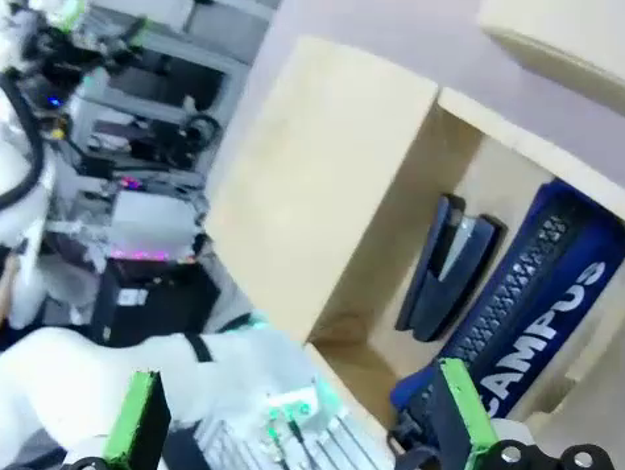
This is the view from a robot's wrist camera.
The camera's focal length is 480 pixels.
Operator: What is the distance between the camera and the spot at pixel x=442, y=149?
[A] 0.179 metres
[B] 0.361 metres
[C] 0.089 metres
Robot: B
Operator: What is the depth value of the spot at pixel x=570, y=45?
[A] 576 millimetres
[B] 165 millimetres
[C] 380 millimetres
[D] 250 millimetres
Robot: D
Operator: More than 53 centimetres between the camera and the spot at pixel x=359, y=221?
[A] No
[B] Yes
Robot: A
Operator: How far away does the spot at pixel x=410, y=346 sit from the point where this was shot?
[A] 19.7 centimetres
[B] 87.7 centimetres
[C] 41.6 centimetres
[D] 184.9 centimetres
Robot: C
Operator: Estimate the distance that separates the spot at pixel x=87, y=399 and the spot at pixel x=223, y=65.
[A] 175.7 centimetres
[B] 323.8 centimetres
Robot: A
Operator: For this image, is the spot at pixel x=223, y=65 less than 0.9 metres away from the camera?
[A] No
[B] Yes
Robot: A
